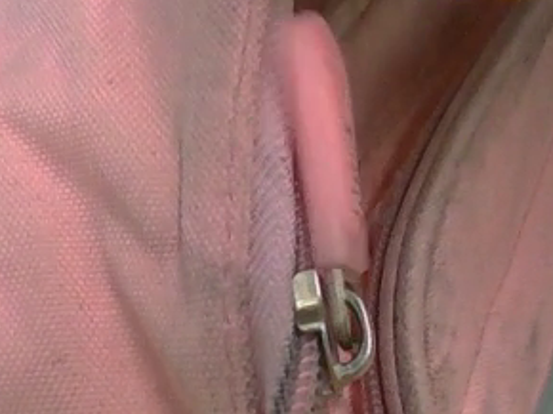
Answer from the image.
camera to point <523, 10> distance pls 16.6 cm.
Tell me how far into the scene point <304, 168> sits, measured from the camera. Approximately 8.4 cm.
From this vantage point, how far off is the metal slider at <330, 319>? Looks like 8.0 cm.
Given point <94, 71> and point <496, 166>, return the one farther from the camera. That would be point <496, 166>.
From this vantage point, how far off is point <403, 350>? I'd say 11.5 cm.
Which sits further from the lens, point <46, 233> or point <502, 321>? Point <502, 321> is deeper.
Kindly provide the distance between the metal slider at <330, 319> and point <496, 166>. Just about 7.9 cm.
